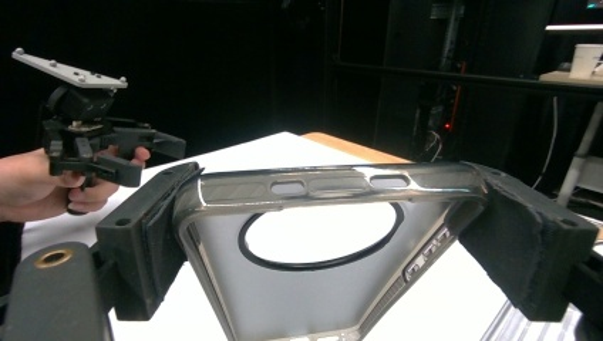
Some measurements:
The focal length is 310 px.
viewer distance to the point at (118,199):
46cm
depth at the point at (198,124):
120cm
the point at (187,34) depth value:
109cm
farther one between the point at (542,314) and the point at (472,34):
the point at (472,34)
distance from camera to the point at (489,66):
145cm
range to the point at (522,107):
150cm
